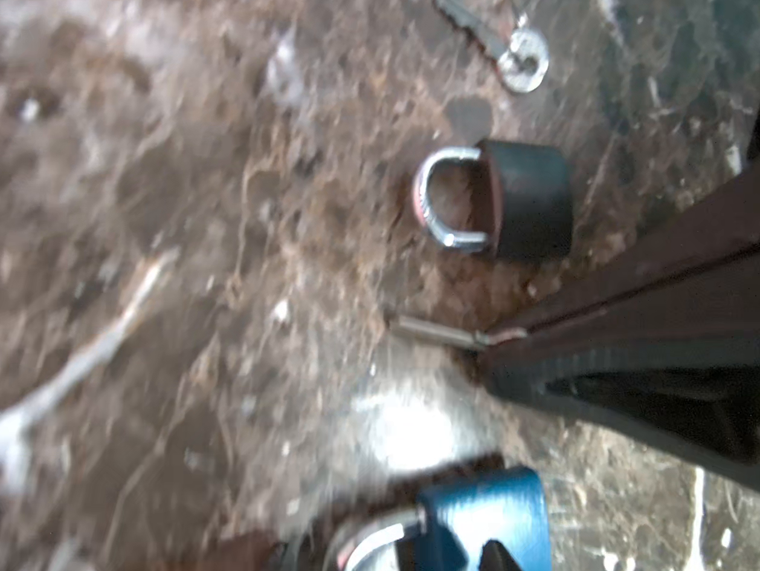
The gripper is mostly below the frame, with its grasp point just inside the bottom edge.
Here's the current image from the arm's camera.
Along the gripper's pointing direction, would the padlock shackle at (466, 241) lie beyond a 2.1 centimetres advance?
yes
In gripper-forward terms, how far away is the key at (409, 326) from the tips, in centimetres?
Approximately 4.0 centimetres.
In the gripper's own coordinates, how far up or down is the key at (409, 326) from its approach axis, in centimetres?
The up/down offset of the key at (409, 326) from the tool axis, in the gripper frame, is 3.8 centimetres up.
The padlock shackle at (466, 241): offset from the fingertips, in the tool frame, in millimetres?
Go 24 millimetres right, 58 millimetres up and 50 millimetres forward.
